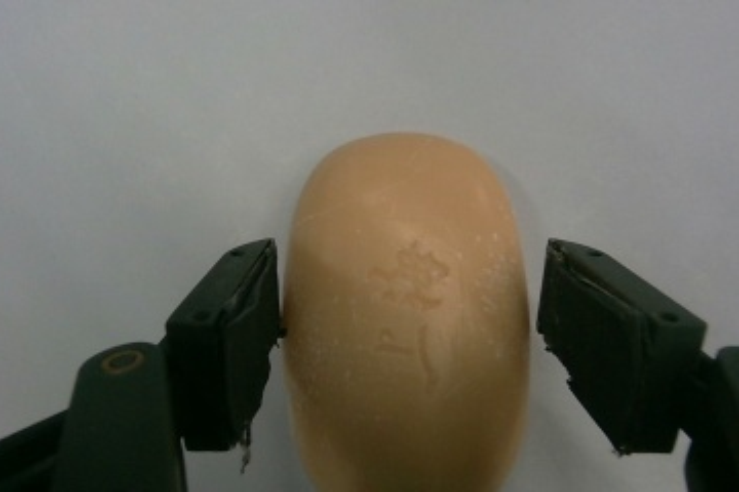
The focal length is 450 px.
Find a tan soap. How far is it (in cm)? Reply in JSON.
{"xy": [405, 302], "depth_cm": 7.6}
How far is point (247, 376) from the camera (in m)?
0.074
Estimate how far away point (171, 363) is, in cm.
6.7
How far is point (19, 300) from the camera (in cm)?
12.7
